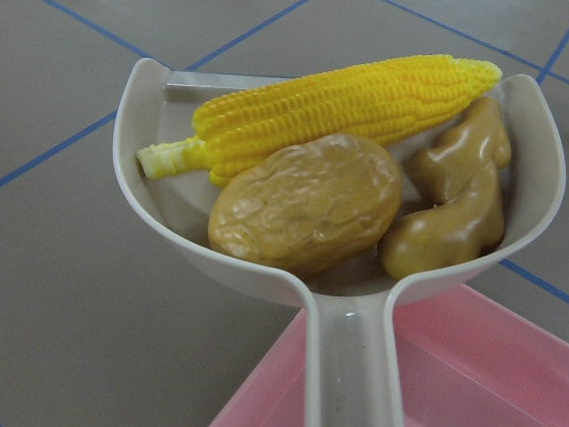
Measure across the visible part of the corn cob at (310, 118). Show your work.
Actual span ≈ 19.3 cm
Edges: (139, 160), (500, 72)
Span in pixels = √((500 - 139)² + (160 - 72)²) = 372 px
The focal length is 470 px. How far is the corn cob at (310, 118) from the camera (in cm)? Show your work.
Distance from the camera = focal length · actual span / span in pixels = 470 · 19.3 / 372 = 24.4 cm
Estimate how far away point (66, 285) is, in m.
0.415
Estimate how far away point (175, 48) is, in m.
0.653
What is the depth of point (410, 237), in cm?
21.0
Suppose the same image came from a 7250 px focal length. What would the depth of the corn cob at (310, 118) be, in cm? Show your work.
Distance from the camera = focal length · actual span / span in pixels = 7250 · 19.3 / 372 = 376.1 cm
